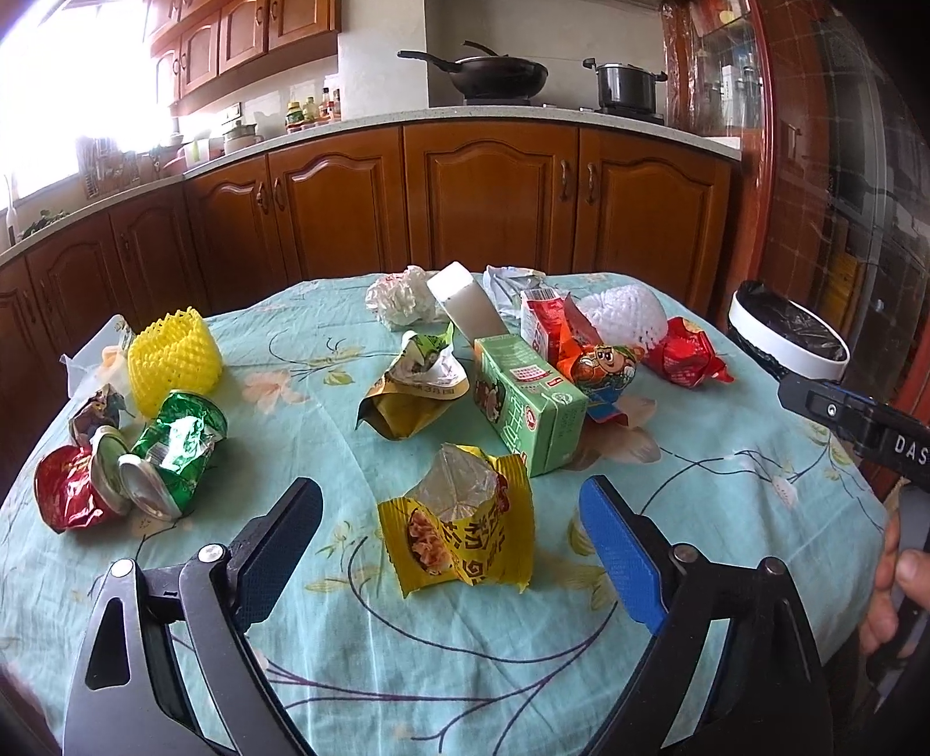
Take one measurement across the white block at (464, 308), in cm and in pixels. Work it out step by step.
True size ~ 3.0 cm
Opposite edges: (451, 319), (486, 293)
Size in pixels = sqrt((486 - 451)**2 + (319 - 293)**2) = 44 px
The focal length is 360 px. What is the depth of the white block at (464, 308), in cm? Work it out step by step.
Depth = focal length * true size / size in pixels = 360 * 3.0 / 44 = 24.5 cm
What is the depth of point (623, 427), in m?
0.221
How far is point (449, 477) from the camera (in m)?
0.139
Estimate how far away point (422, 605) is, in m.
0.134
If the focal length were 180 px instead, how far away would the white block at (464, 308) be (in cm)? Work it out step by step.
Depth = focal length * true size / size in pixels = 180 * 3.0 / 44 = 12.3 cm
